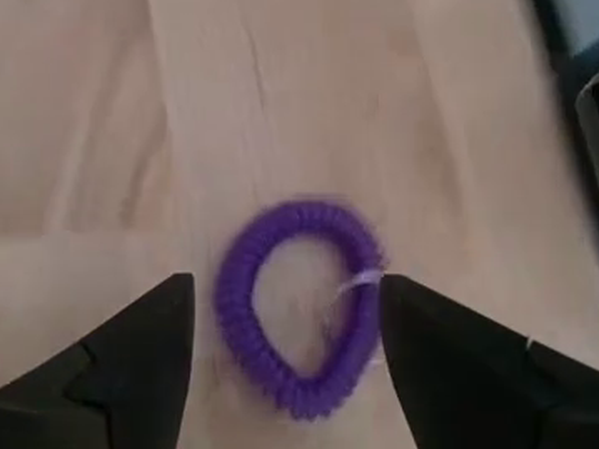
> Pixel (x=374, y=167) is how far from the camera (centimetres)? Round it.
Estimated at 17 centimetres.
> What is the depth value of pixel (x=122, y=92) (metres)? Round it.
About 0.14 metres.
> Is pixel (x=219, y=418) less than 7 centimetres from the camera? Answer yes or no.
no
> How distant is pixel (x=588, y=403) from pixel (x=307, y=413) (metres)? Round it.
Estimated: 0.08 metres.
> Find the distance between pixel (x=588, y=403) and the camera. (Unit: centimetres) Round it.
Approximately 6 centimetres.
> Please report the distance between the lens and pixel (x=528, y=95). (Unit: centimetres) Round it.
Depth: 20 centimetres.
